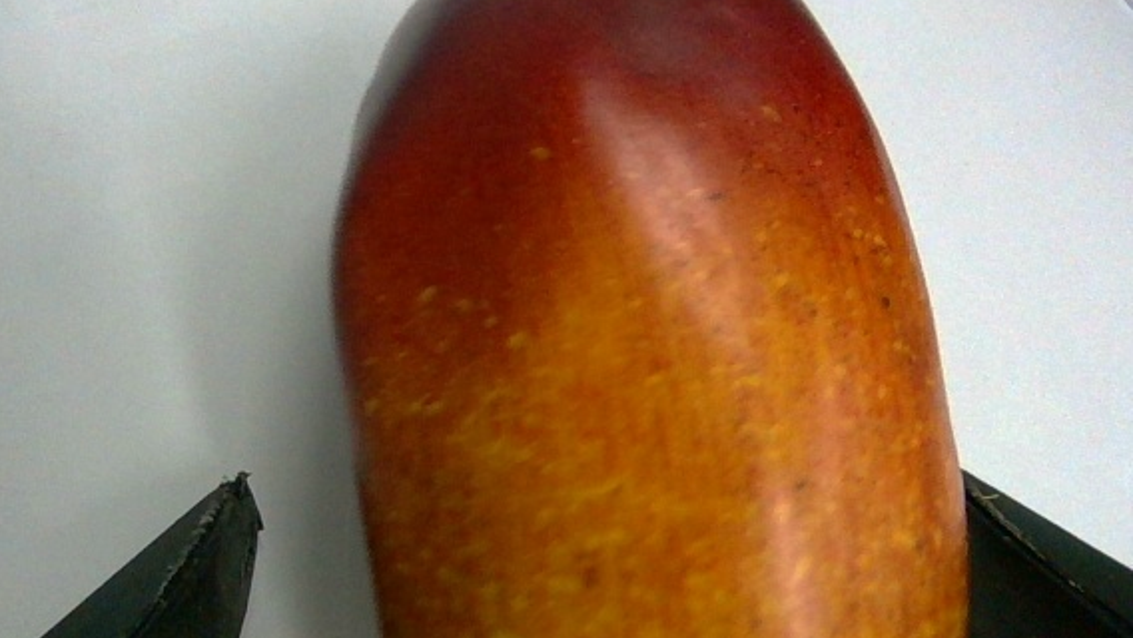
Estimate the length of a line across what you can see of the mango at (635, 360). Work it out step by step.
True size ≈ 5.3 cm
Opposite edges: (352, 397), (929, 322)
Apparent size = √((929 - 352)² + (397 - 322)²) = 582 px
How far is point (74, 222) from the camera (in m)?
0.117
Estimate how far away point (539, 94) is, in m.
0.069
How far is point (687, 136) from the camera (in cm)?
6.7
